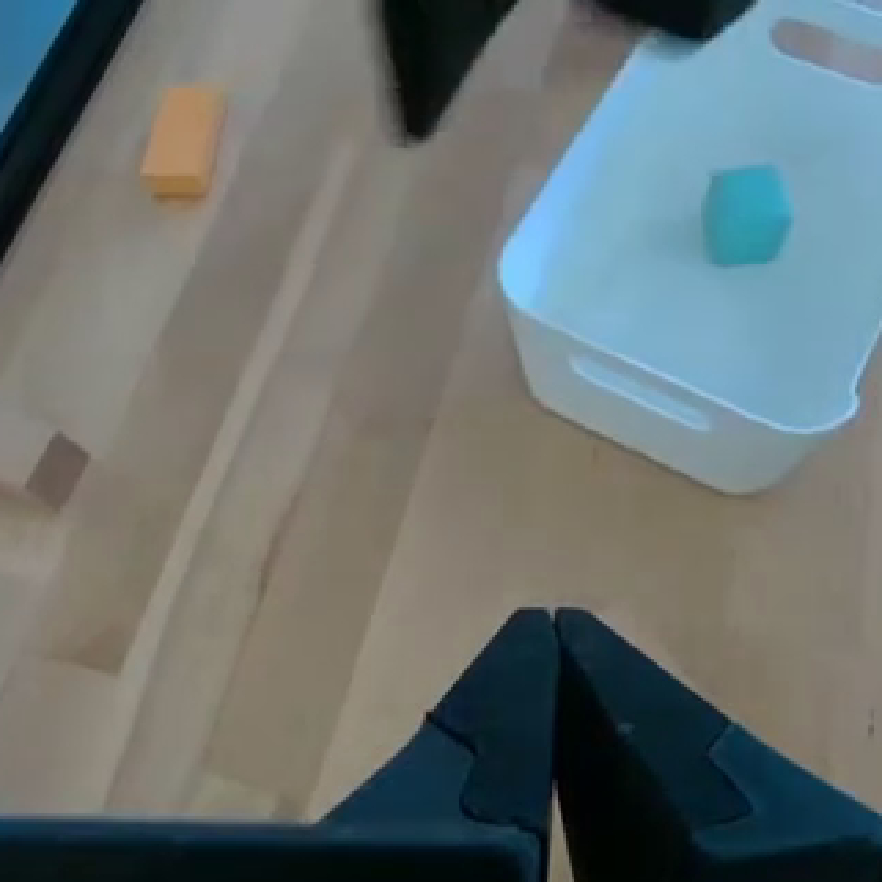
Ignore everything else; how wide is the teal block?
A. 3.7 cm
B. 6.6 cm
A
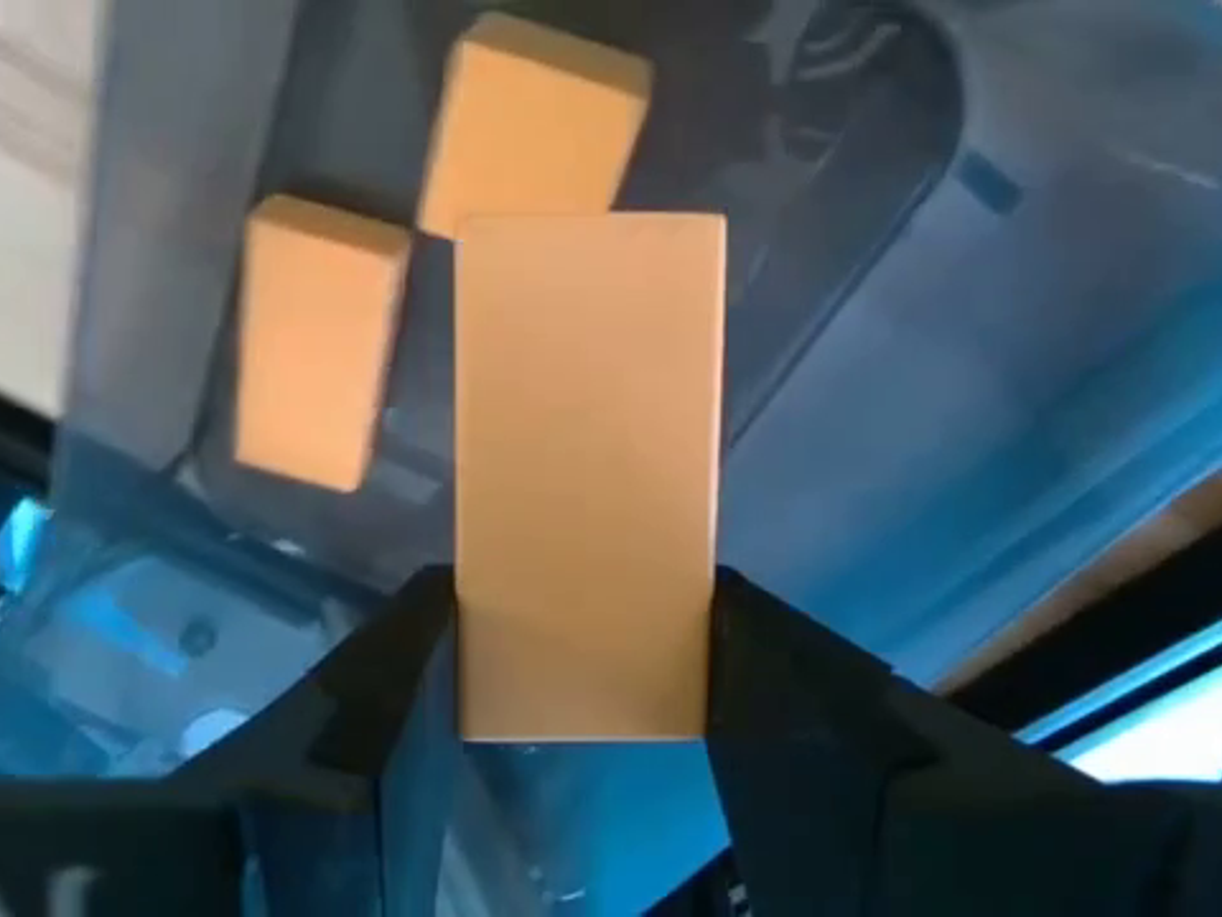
Ignore everything else; how wide is the orange block at pixel (327,255)?
A. 3.4 cm
B. 1.6 cm
A
